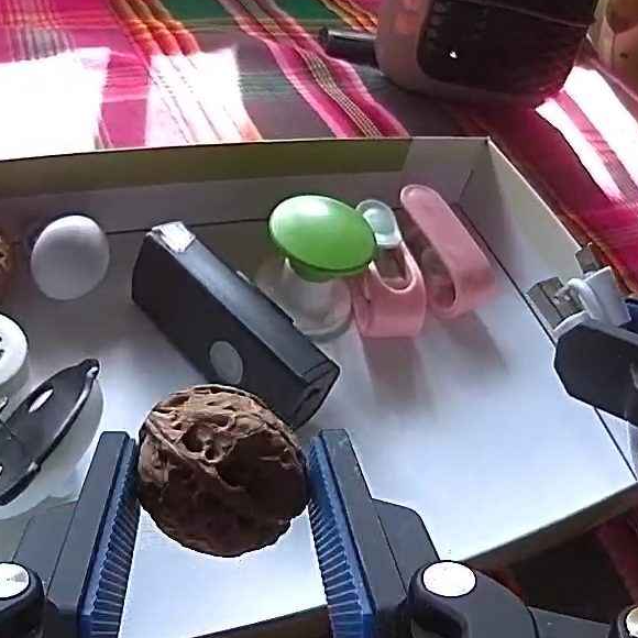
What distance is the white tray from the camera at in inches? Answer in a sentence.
It's 7.8 inches away.
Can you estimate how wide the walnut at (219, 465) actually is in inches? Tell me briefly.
1.1 inches wide.
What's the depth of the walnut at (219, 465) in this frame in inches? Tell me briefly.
4.2 inches, roughly.
